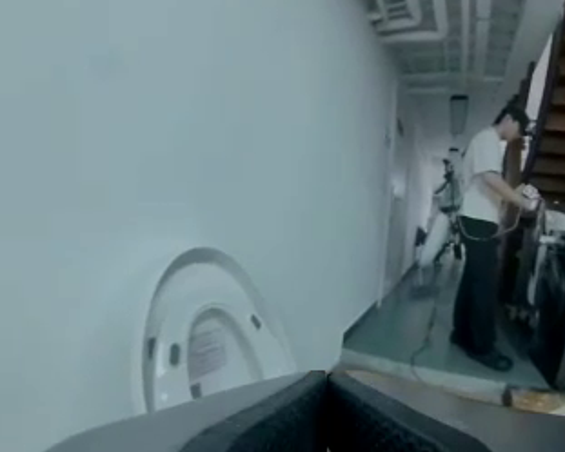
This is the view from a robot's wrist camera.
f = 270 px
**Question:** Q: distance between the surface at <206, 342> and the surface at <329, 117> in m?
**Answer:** 1.098 m

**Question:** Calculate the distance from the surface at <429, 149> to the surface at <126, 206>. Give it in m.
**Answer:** 4.313 m

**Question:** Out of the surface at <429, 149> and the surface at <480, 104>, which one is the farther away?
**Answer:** the surface at <429, 149>

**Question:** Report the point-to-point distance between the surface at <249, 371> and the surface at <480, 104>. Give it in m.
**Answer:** 3.531 m

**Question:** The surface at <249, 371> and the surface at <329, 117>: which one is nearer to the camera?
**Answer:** the surface at <249, 371>

